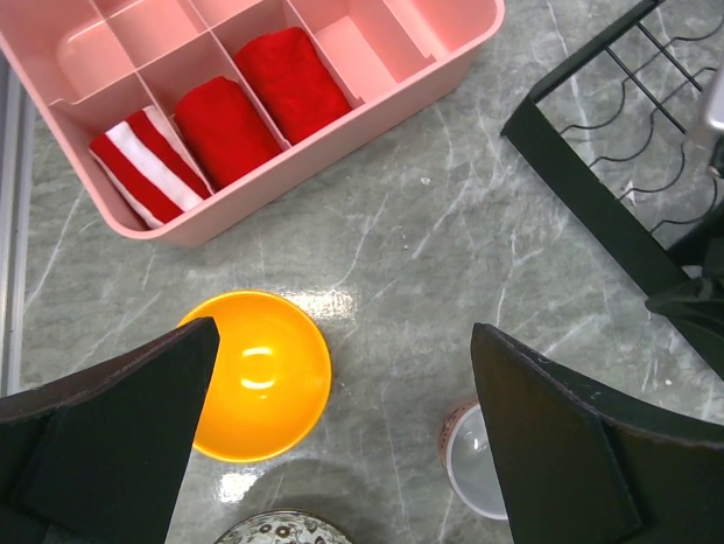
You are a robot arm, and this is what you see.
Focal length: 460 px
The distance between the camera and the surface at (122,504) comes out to 3.7 inches.
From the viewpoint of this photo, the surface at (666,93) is 16.0 inches away.
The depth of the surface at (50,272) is 14.1 inches.
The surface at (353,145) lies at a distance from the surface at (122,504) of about 12.3 inches.
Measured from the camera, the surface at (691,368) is 14.5 inches away.
